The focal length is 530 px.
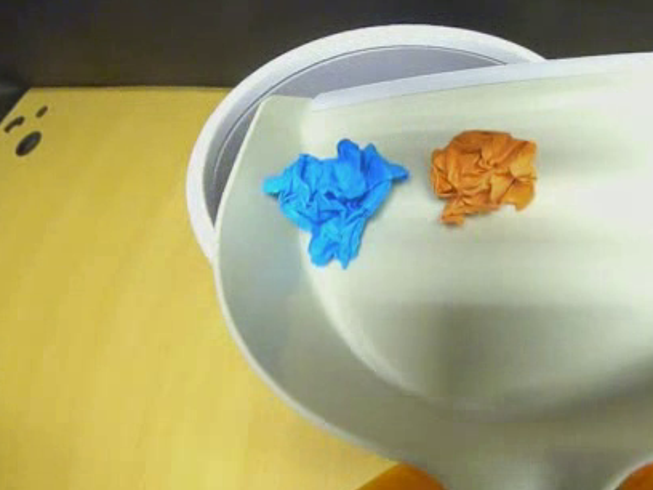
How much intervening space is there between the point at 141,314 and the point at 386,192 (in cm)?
30.8

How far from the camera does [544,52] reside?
38.1cm

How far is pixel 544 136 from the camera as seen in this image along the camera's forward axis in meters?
0.153

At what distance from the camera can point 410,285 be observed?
16.8cm

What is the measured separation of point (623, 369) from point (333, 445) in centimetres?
24.8

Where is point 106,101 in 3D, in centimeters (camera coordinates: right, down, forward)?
(-30.2, -19.1, 59.9)

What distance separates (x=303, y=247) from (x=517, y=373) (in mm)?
91

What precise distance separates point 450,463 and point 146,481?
31.3 cm

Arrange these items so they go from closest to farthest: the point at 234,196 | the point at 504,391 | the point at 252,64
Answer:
the point at 504,391 < the point at 234,196 < the point at 252,64

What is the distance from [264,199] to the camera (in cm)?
18.6

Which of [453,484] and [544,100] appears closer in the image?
[453,484]

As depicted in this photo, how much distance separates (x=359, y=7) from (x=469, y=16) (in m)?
0.094

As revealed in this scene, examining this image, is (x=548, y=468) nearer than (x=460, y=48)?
Yes

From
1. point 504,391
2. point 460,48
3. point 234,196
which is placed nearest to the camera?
point 504,391

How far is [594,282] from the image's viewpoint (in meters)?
0.137

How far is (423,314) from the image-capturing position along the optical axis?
0.163 metres

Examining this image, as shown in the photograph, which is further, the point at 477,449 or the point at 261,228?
the point at 261,228

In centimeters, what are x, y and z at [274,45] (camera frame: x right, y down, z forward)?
(-6.4, -21.1, 46.6)

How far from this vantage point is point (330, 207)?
0.184m

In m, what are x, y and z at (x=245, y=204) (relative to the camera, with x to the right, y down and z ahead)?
(-0.029, -0.015, 0.180)

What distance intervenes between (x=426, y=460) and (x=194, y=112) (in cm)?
51.4

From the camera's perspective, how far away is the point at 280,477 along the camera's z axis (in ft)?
1.056

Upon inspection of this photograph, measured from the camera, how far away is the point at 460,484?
10.9 cm
